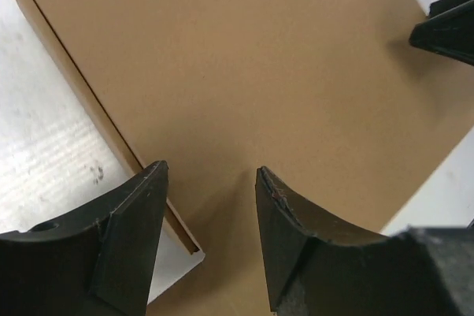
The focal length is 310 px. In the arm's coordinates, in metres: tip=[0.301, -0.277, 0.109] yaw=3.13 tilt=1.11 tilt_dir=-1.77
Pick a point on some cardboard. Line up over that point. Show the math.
Cardboard: pixel (230, 59)
Where the gripper would land: (201, 173)
Offset right in the image ≈ 0.015 m
Offset up in the image ≈ 0.065 m
Image right, in the arm's axes = (cos(yaw), sin(yaw)) = (cos(3.13), sin(3.13)) = (-1.000, 0.012)
Image up, in the arm's axes = (-sin(yaw), cos(yaw)) = (-0.012, -1.000)
Move = offset right * image right + offset up * image up = 0.015 * (-1.000, 0.012) + 0.065 * (-0.012, -1.000) = (-0.016, -0.065) m
New position = tip + move = (0.301, -0.277) + (-0.016, -0.065) = (0.285, -0.342) m
Length of the move = sqrt((-0.016)^2 + (-0.065)^2) = 0.067 m
Lined up already (within 0.02 m)? 0.067 >= 0.02, so no
